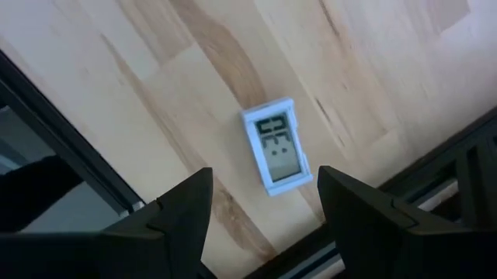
Does the direction the gripper faces take it within 20 millimetres of the little blue clock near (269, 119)? Yes or no?
Yes
